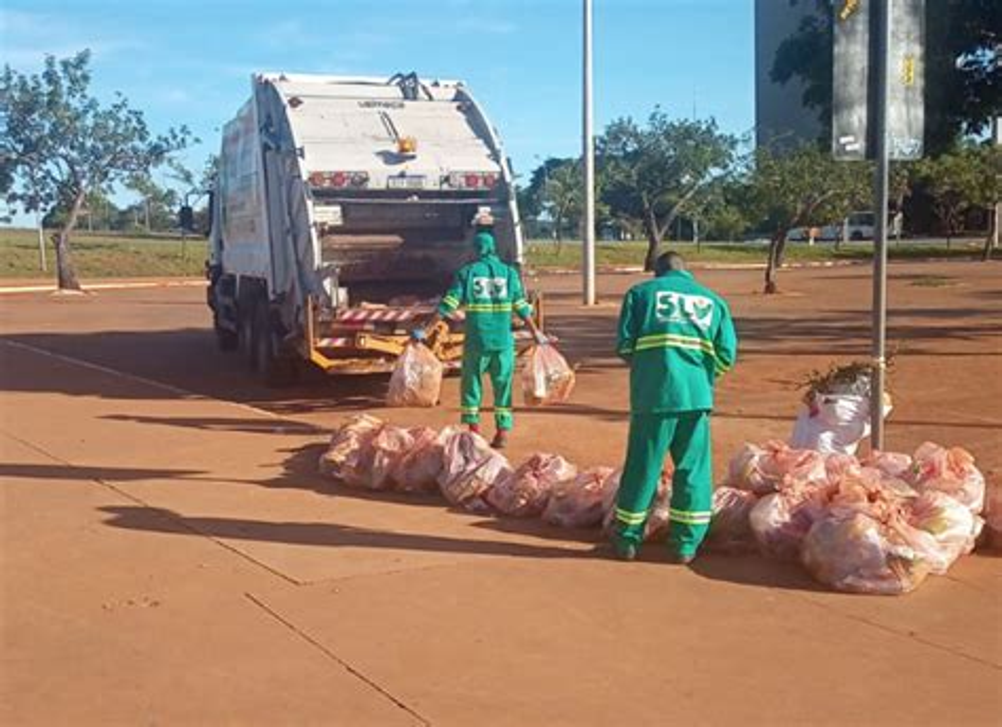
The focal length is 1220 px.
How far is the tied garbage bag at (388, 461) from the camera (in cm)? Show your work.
Edges: (404, 427), (371, 488)
True span ~ 43.0 cm
Apparent span = sqrt((404 - 371)**2 + (488 - 427)**2) = 69 px
Depth = focal length * true span / apparent span = 1220 * 43.0 / 69 = 760.3 cm
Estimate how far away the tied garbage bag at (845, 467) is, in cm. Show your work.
Edges: (826, 467), (860, 467)
True span ~ 17.8 cm
Apparent span = 860 - 826 = 34 px
Depth = focal length * true span / apparent span = 1220 * 17.8 / 34 = 638.7 cm
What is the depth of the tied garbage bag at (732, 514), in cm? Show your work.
Edges: (738, 487), (728, 550)
True span ~ 32.1 cm
Apparent span = sqrt((738 - 728)**2 + (550 - 487)**2) = 64 px
Depth = focal length * true span / apparent span = 1220 * 32.1 / 64 = 611.9 cm
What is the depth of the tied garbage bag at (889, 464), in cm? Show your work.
Edges: (861, 461), (910, 466)
True span ~ 26.5 cm
Apparent span = sqrt((910 - 861)**2 + (466 - 461)**2) = 49 px
Depth = focal length * true span / apparent span = 1220 * 26.5 / 49 = 659.8 cm
